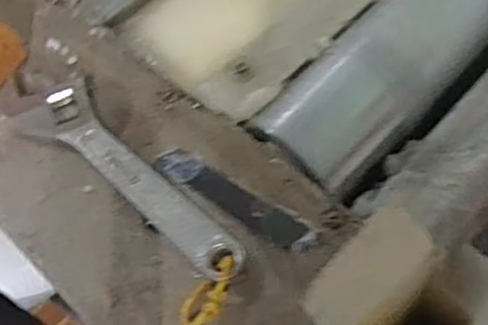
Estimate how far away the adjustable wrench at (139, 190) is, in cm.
34.9
